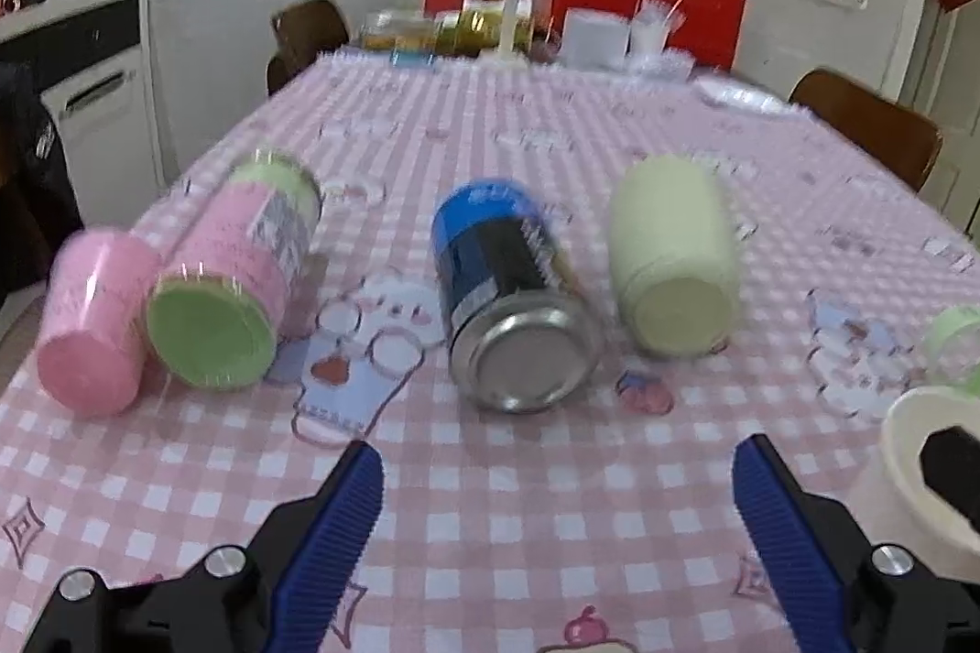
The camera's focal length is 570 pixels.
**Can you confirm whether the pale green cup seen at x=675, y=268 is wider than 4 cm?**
Yes

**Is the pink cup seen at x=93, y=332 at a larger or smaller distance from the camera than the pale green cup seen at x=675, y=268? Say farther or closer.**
Closer

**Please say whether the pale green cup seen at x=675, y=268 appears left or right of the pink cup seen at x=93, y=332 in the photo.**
Right

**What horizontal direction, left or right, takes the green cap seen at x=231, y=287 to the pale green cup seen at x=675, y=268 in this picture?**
Right

